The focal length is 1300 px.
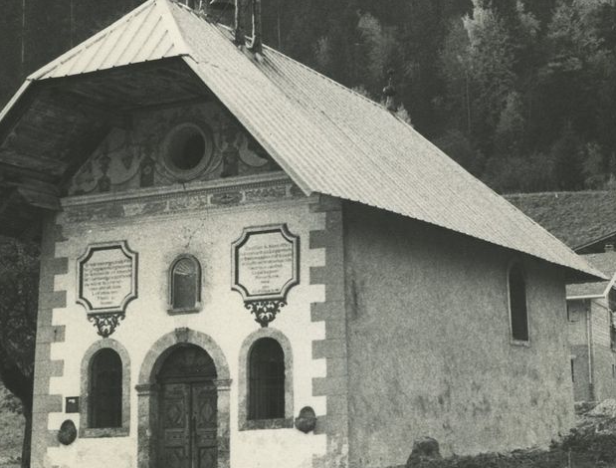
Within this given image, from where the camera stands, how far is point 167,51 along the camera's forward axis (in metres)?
19.2

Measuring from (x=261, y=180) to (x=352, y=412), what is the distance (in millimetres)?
3854

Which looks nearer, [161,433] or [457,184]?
[161,433]

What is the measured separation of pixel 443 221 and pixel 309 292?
2.66 metres

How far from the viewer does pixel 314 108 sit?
23063 millimetres

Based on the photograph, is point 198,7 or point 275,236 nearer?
point 275,236

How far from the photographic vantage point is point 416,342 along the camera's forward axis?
21054mm

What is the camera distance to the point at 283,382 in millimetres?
19592

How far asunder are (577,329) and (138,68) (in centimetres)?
2806

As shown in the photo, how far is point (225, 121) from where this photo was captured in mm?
20697

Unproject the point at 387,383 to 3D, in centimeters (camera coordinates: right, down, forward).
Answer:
(122, 230, 2001)

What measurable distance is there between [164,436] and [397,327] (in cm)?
402

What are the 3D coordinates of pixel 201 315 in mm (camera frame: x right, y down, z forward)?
(-1638, 1249, 20161)

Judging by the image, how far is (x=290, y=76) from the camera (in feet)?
79.8

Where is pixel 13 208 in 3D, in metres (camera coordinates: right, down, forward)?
(-4.98, -0.43, 22.28)

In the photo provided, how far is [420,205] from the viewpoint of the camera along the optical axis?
2049 cm

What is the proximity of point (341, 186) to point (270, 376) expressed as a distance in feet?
11.0

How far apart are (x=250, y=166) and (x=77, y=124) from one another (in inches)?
122

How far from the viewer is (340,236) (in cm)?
1928

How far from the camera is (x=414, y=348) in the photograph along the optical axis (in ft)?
68.8
